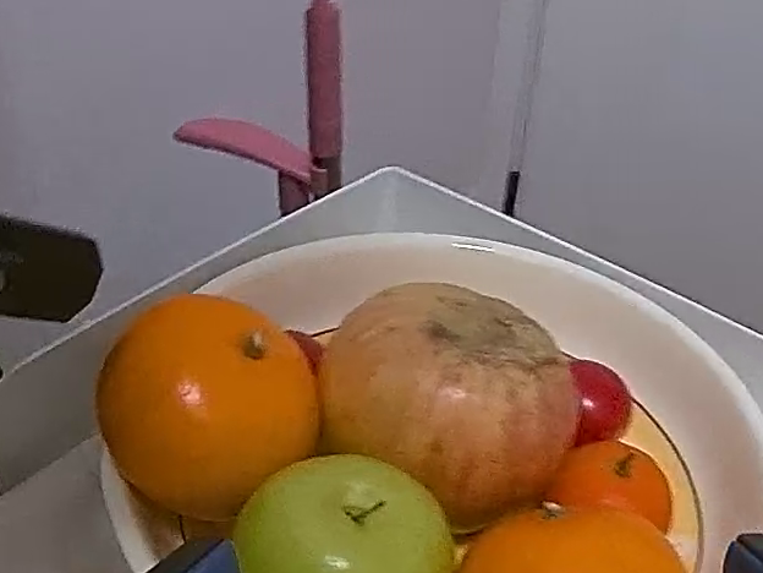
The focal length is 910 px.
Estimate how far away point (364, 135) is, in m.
1.142
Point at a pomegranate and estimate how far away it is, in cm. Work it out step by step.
Pixel: (451, 403)
Edge pixels: (337, 329), (561, 461)
Apparent size = √((561 - 337)² + (461 - 329)²) = 260 px
Real size ≈ 6.6 cm
Depth = focal length × real size / apparent size = 910 × 6.6 / 260 = 23.1 cm
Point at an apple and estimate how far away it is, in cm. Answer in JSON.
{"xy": [344, 566], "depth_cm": 19.0}
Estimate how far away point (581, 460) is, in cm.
24.4
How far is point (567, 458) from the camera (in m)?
0.246
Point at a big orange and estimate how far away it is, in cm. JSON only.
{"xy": [207, 403], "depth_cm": 20.9}
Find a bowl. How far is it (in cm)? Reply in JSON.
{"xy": [733, 425], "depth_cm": 27.0}
